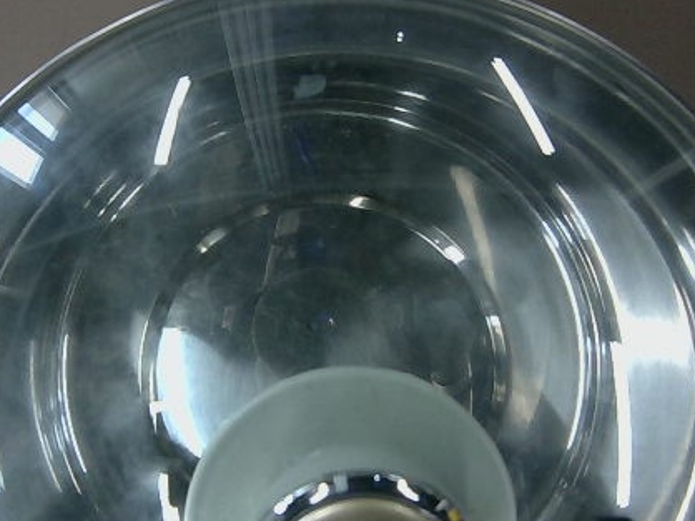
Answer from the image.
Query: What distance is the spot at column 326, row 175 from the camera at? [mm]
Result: It's about 262 millimeters away.
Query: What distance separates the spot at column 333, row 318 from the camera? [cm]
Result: The camera is 28.2 centimeters from the spot at column 333, row 318.
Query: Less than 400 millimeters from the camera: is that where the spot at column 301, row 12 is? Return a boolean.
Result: true
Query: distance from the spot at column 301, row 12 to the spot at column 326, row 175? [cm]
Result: About 8.0 centimeters, straight-line.
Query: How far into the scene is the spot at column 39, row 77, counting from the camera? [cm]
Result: Around 17.8 centimeters.
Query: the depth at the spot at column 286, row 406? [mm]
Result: Approximately 153 millimeters.
